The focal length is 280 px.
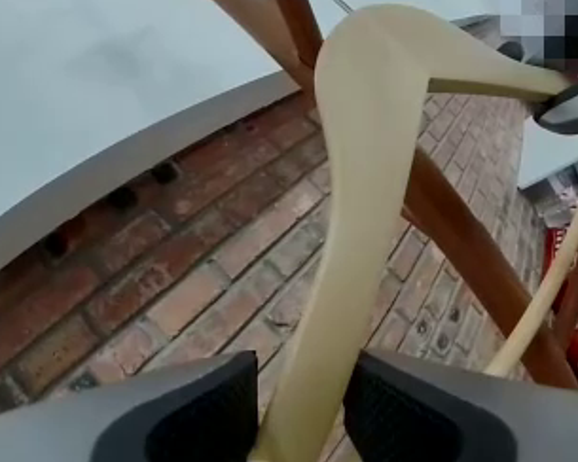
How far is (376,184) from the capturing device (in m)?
0.095

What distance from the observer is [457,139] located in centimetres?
82.8

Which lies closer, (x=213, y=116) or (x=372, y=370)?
(x=372, y=370)

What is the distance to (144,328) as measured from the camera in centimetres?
34.3

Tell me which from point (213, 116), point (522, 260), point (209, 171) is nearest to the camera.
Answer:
point (213, 116)

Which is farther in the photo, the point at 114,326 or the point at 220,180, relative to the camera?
the point at 220,180

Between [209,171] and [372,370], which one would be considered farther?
[209,171]

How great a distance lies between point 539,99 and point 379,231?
0.148m

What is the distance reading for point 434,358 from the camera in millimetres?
496

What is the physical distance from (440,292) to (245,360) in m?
0.586

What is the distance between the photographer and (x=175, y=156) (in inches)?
17.20

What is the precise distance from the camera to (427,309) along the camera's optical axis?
53.0 centimetres

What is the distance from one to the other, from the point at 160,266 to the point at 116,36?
32.0cm

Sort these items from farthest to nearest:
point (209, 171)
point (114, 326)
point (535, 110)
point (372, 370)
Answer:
point (209, 171)
point (114, 326)
point (535, 110)
point (372, 370)

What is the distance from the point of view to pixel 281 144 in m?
0.530

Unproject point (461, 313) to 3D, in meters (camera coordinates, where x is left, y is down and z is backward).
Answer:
(-0.378, 0.185, -0.565)

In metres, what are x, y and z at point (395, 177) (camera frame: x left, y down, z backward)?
(-0.037, -0.019, -0.096)

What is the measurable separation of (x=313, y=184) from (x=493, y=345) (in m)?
0.573

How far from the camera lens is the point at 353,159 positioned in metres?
0.095

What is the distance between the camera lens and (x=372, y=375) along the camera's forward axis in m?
0.077

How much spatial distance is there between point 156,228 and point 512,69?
0.424 m

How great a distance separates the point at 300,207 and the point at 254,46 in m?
0.277

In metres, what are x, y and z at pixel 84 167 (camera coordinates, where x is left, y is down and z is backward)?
(0.210, -0.063, -0.253)
